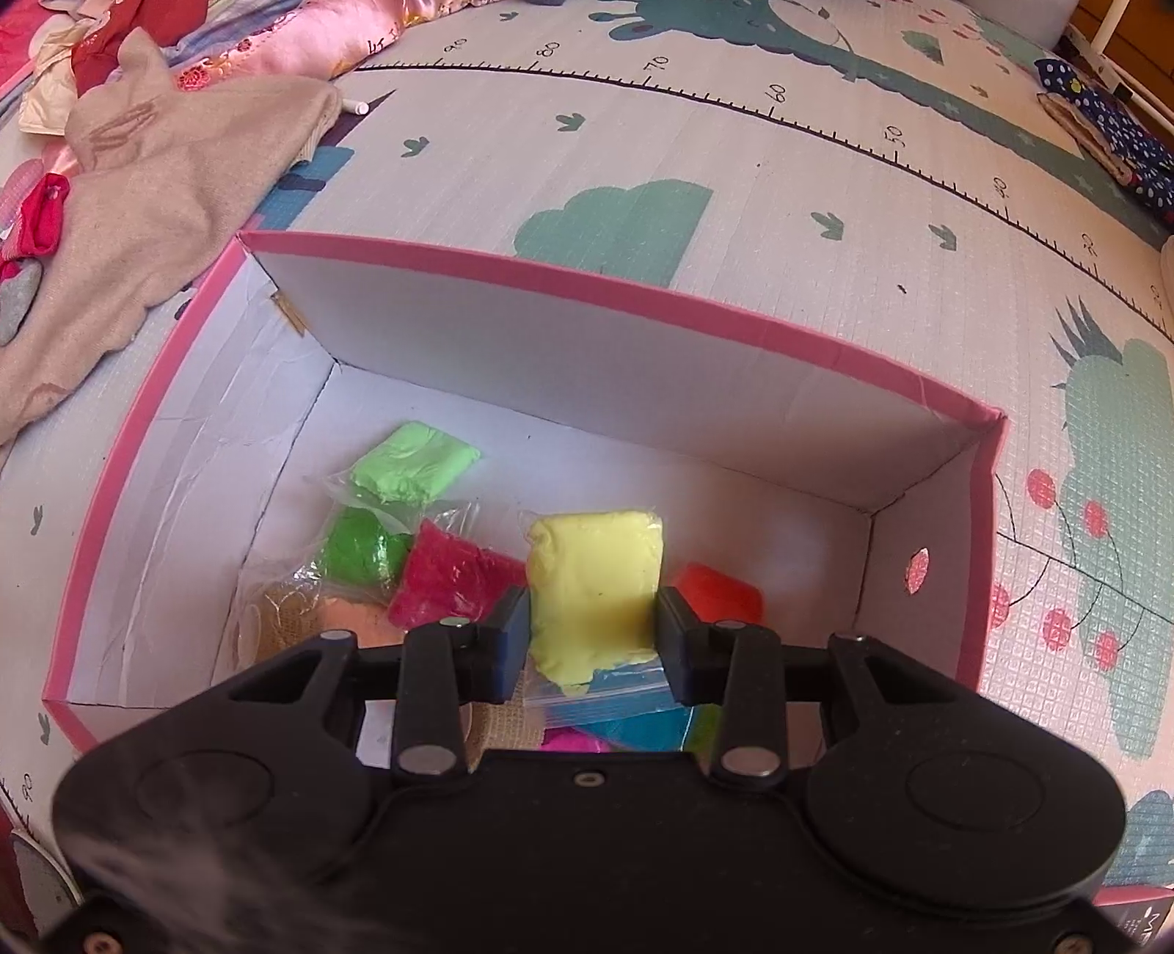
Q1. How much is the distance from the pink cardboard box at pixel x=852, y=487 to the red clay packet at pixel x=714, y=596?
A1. roughly 74 millimetres

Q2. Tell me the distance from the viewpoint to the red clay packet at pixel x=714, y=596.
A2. roughly 199 millimetres

